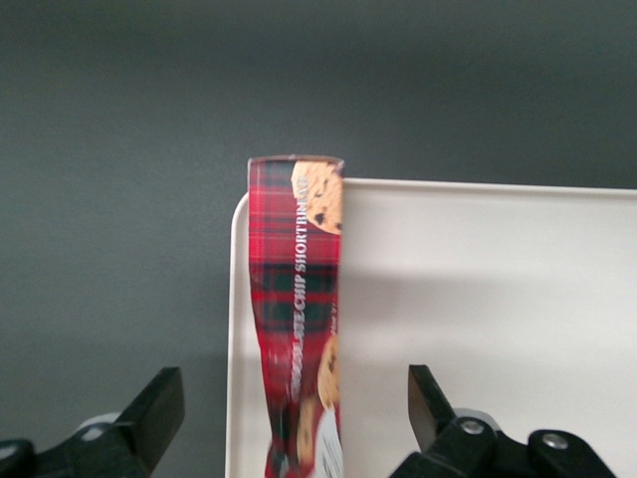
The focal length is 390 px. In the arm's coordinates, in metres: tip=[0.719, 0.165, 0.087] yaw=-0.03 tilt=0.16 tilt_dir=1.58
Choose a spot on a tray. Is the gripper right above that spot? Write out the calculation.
Tray: at (499, 286)
Spot straight below the gripper: (293, 366)
Error right in the picture ≈ 0.128 m
Error up in the picture ≈ 0.023 m
Picture right, in the arm's axes = (cos(yaw), sin(yaw)) = (cos(-0.03), sin(-0.03)) = (1.000, -0.030)
Picture up, in the arm's axes = (-sin(yaw), cos(yaw)) = (0.030, 1.000)
Move = error right * picture right + error up * picture up = 0.128 * (1.000, -0.030) + 0.023 * (0.030, 1.000) = (0.129, 0.019) m
Goal = tip + move = (0.719, 0.165) + (0.129, 0.019) = (0.848, 0.184) m
Length of the move = sqrt(0.129^2 + 0.019^2) = 0.130 m
Lined up (within 0.02 m)? 0.130 >= 0.02, so no
